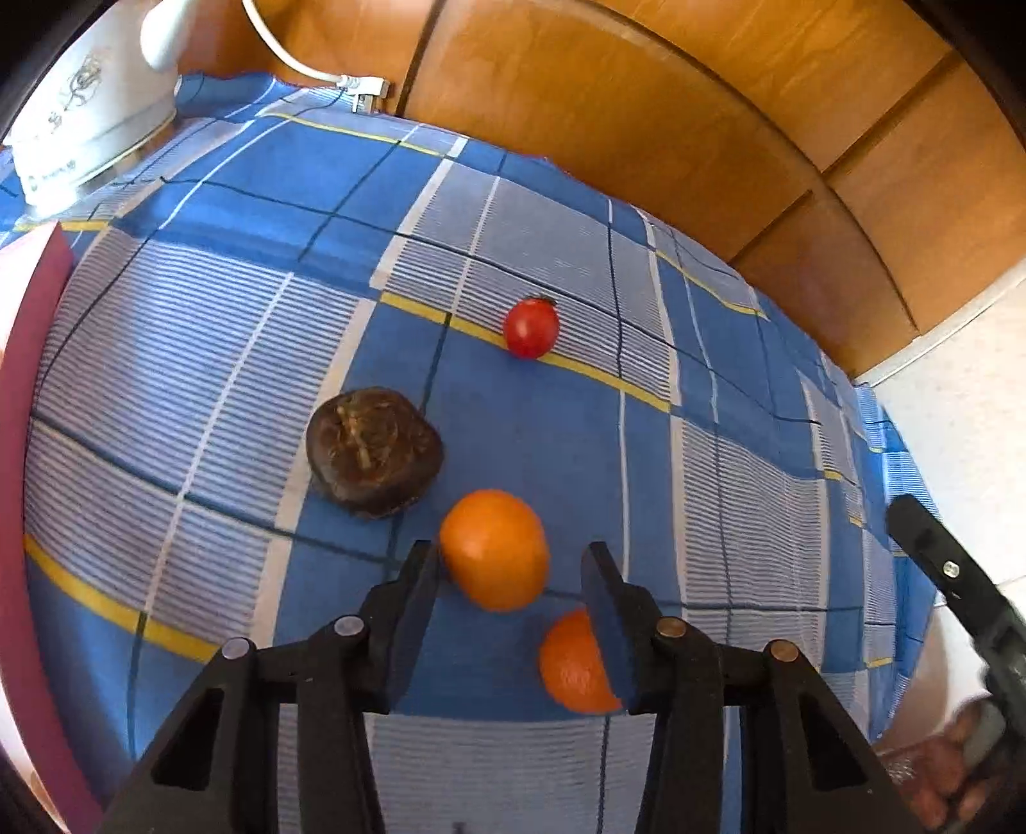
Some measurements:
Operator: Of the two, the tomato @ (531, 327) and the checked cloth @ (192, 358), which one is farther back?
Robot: The tomato
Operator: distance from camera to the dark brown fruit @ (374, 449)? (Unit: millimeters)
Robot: 115 mm
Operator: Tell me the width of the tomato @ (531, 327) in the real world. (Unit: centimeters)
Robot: 2.6 cm
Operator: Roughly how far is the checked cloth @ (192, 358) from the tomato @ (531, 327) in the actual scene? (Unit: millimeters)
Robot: 146 mm
